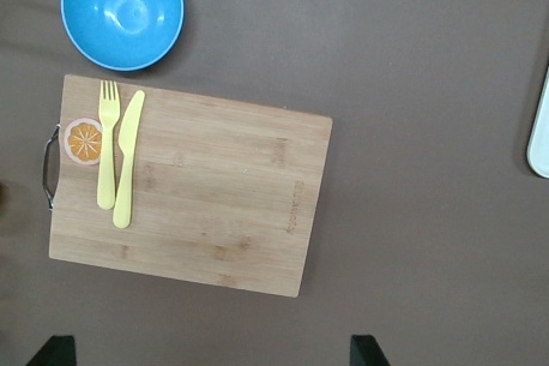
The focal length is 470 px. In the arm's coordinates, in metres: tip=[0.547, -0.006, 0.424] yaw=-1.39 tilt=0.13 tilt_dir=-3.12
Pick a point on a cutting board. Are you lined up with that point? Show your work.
Cutting board: pixel (228, 171)
Going straight down, the gripper lands at: (241, 146)
Gap right in the picture ≈ -0.018 m
Gap up in the picture ≈ -0.030 m
Picture right, in the arm's axes = (cos(yaw), sin(yaw)) = (cos(-1.39), sin(-1.39)) = (0.180, -0.984)
Picture up, in the arm's axes = (-sin(yaw), cos(yaw)) = (0.984, 0.180)
Move = gap right × picture right + gap up × picture up = -0.018 × (0.180, -0.984) + (-0.030) × (0.984, 0.180) = (-0.033, 0.012) m
Goal = tip + move = (0.547, -0.006) + (-0.033, 0.012) = (0.514, 0.006) m
Distance to move = √((-0.033)² + 0.012²) = 0.035 m
Lined up (within 0.02 m)? 0.035 ≥ 0.02, so no
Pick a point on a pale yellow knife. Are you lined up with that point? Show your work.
Pale yellow knife: pixel (128, 129)
Going straight down, the gripper lands at: (241, 146)
Gap right in the picture ≈ -0.138 m
Gap up in the picture ≈ 0.026 m
Picture right, in the arm's axes = (cos(yaw), sin(yaw)) = (cos(-1.39), sin(-1.39)) = (0.180, -0.984)
Picture up, in the arm's axes = (-sin(yaw), cos(yaw)) = (0.984, 0.180)
Move = gap right × picture right + gap up × picture up = -0.138 × (0.180, -0.984) + 0.026 × (0.984, 0.180) = (0.001, 0.140) m
Goal = tip + move = (0.547, -0.006) + (0.001, 0.140) = (0.548, 0.134) m
Distance to move = √(0.001² + 0.140²) = 0.140 m
Lined up (within 0.02 m)? 0.140 ≥ 0.02, so no
